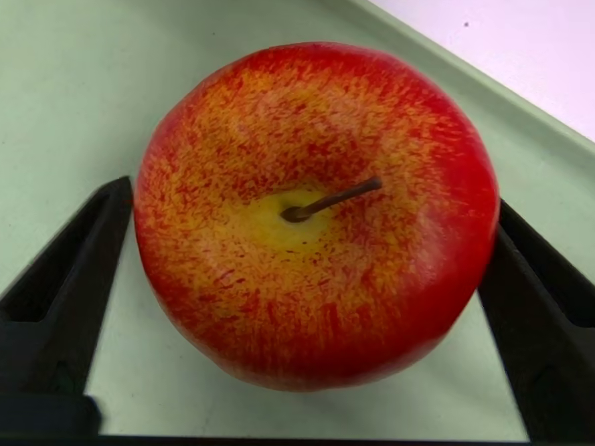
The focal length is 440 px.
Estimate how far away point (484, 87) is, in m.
0.14
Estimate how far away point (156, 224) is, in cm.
8.7
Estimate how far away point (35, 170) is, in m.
0.16
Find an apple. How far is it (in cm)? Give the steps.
Location: (314, 212)
Edge pixels: (190, 341), (440, 90)
Size in pixels = √((440 - 190)² + (341 - 90)²) = 354 px
Physical size ≈ 6.9 cm
Distance from the camera = focal length × physical size / size in pixels = 440 × 6.9 / 354 = 8.6 cm
